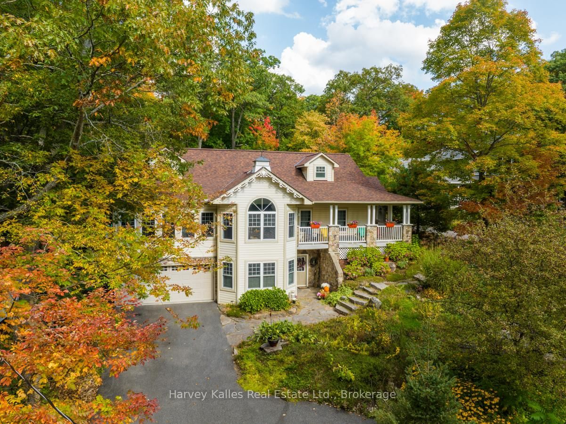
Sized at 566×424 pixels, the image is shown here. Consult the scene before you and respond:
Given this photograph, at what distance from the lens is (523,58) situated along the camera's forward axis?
14.5 meters

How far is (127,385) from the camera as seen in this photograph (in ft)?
30.3

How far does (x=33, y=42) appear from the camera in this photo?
5433 millimetres

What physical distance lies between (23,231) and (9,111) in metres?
3.18

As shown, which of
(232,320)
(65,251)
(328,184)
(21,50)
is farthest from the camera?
(328,184)

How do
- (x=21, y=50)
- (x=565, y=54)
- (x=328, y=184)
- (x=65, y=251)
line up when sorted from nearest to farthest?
(x=21, y=50)
(x=65, y=251)
(x=328, y=184)
(x=565, y=54)

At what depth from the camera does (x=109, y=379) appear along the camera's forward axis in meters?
9.50

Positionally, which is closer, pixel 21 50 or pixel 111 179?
pixel 21 50

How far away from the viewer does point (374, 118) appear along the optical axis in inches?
1078

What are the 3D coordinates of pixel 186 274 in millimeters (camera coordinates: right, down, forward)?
(-5307, 3441, 15942)

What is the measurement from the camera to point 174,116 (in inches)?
436

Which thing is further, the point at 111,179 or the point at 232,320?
the point at 232,320

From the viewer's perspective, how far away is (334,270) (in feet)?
54.7

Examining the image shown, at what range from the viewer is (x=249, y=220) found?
49.7 ft

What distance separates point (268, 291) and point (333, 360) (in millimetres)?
5737

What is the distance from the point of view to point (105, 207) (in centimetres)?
871

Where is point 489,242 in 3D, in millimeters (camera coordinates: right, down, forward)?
(5295, 786, 7465)

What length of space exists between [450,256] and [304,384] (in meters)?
5.88

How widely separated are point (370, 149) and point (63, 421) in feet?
81.4

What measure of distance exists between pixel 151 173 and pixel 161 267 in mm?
2899

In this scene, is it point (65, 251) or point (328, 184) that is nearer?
point (65, 251)

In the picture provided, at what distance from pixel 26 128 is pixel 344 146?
2311cm

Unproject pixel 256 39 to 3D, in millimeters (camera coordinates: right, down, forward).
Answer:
(-931, -6089, 10241)
